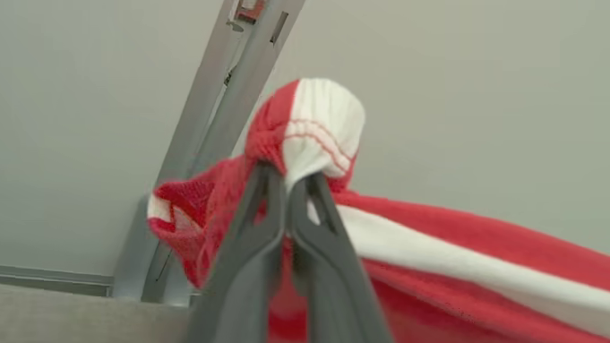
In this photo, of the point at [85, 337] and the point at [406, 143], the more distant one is the point at [406, 143].
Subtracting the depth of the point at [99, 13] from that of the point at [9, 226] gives 11 cm.
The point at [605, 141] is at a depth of 66 cm.
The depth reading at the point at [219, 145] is 51 cm.
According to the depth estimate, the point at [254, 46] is 45 cm from the camera.
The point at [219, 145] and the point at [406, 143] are 24 cm apart.
